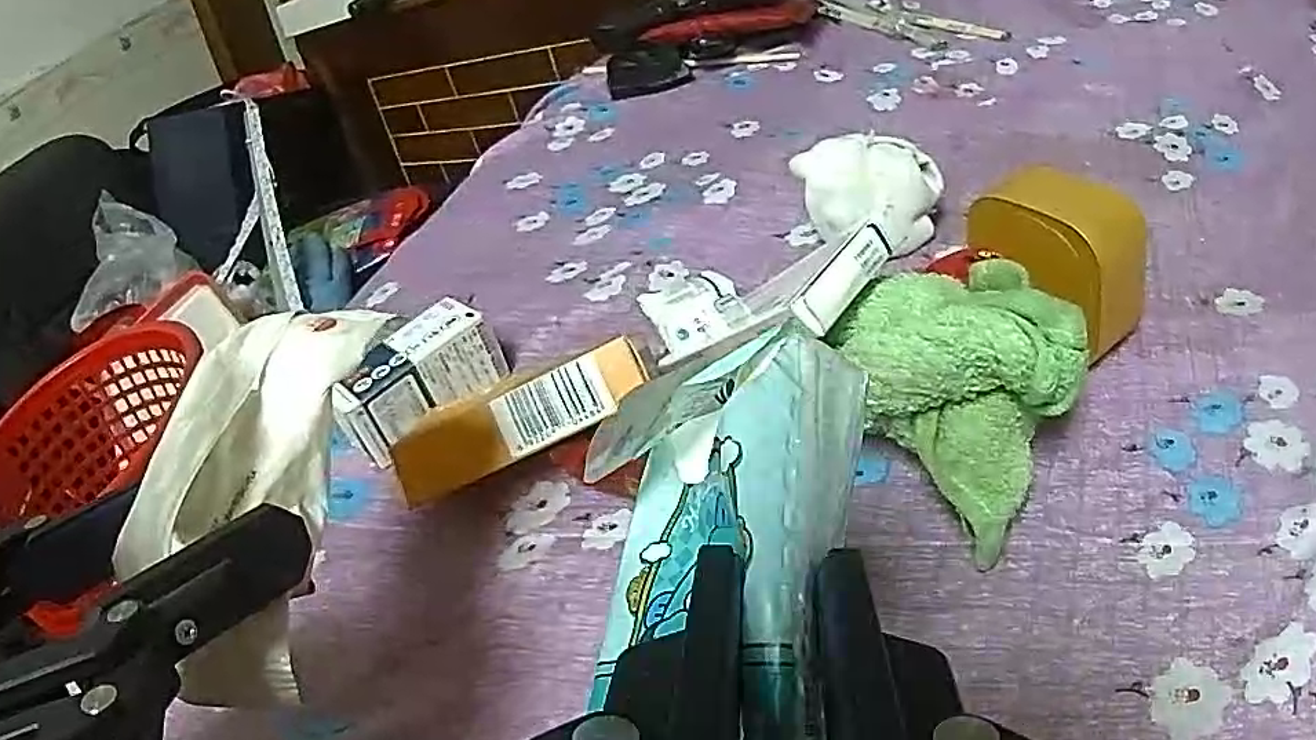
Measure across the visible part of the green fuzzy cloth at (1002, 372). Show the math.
Actual span: about 6.7 cm
Edges: (905, 446), (1081, 313)
Span in pixels = sqrt((1081 - 905)^2 + (446 - 313)^2) = 221 px
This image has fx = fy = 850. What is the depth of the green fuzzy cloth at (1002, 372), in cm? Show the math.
Depth = focal length * actual span / span in pixels = 850 * 6.7 / 221 = 25.8 cm
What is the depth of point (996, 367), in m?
0.239
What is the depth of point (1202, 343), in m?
0.302
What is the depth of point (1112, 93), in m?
0.511
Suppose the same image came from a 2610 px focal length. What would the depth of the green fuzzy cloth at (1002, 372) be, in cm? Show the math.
Depth = focal length * actual span / span in pixels = 2610 * 6.7 / 221 = 79.1 cm
